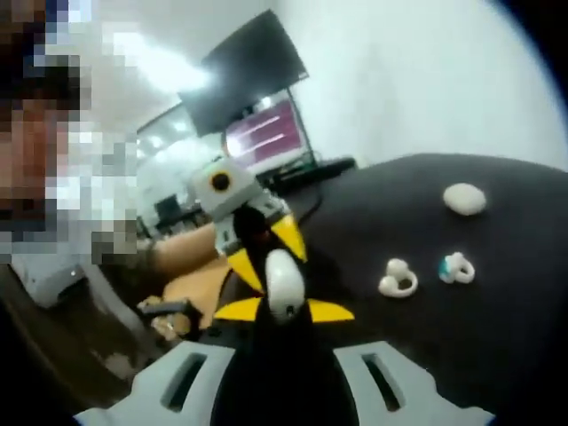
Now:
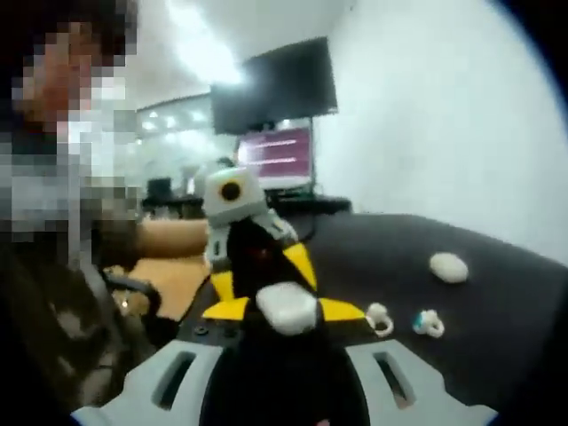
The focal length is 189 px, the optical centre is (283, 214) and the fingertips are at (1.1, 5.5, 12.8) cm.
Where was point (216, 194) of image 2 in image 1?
[208, 190]
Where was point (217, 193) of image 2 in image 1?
[209, 189]
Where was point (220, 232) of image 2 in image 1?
[225, 222]
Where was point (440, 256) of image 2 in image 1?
[453, 189]
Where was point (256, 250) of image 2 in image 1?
[260, 233]
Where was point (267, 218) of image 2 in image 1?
[261, 199]
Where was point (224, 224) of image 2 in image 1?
[225, 215]
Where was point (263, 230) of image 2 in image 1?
[257, 211]
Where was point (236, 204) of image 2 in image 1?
[229, 194]
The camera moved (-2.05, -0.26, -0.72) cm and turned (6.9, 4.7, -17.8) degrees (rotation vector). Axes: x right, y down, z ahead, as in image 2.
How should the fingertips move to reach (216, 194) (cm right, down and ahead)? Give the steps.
Match in image 1: (208, 190)
Lens distortion: too large to triangulate
Depth ~ 20.5 cm
Right of the camera ~ -7.6 cm
Down from the camera ~ -2.2 cm
From the fingertips = (right, down, depth) - fingertips = (-7.6, -2.2, 20.5) - (1.1, 5.5, 12.8) = (-8.7, -7.7, 7.7) cm
If I closed now, would that point be between the fingertips? no
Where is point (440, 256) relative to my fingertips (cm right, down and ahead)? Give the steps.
Match in image 1: (453, 189)
Lens distortion: large, but it has little effect on this depth
Without the rotation = (453, 189) rotated by (-6.9, -4.7, 17.8) degrees = (424, 260)
Disparity in x = 424 - 440 = -16 px
Pixels from centre = 424 - 283 = 141 px
Depth = (focal length * move right - pixels from centre * move ahead) / disparity = (189 * (-2.05) - 141 * (-0.72)) / (-16) = (-387.45 - (-101.52)) / (-16) = -285.93 / (-16) = 17.9 cm
Right of the camera ~ 20.6 cm
Down from the camera ~ 5.6 cm
From the fingertips = (right, down, depth) - fingertips = (20.6, 5.6, 17.9) - (1.1, 5.5, 12.8) = (19.5, 0.1, 5.1) cm
If I closed now, would that point be between the fingertips? no
